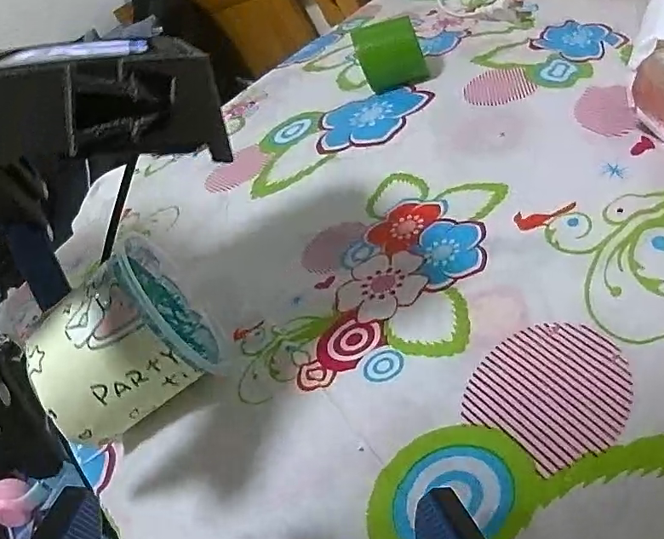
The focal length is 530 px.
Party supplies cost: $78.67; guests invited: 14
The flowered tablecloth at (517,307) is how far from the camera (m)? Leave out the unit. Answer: 0.194
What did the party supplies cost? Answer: $78.67
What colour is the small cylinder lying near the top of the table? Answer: Bright green
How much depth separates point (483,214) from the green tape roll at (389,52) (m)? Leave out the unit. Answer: 0.119
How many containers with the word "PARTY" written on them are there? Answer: There is one.
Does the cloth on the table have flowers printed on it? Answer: Yes, it has flowers printed on it.
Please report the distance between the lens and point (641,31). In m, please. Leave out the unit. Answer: 0.213
